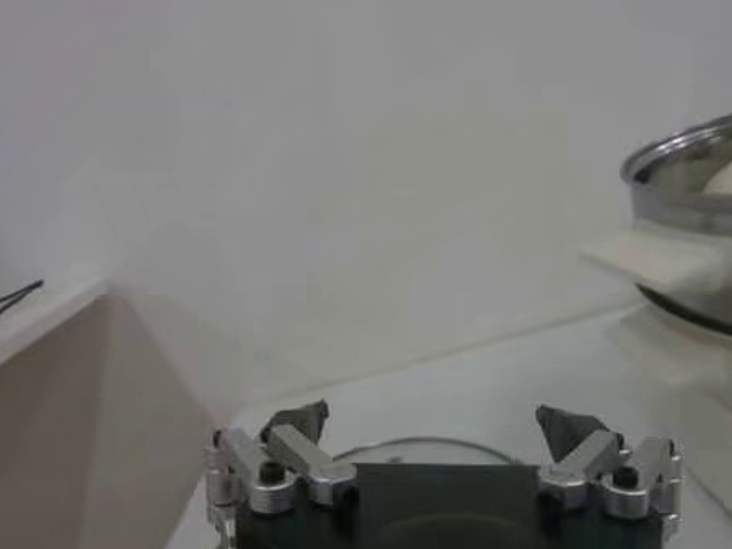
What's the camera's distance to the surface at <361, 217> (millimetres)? Approximately 606 millimetres.
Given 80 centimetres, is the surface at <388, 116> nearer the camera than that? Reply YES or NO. YES
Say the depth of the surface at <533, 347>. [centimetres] Estimated at 59.8 centimetres.
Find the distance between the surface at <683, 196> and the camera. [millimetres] Looks like 262 millimetres.
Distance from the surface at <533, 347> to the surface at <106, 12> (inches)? That's roughly 22.4 inches.
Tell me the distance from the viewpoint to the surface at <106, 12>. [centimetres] 56.0 centimetres or so.
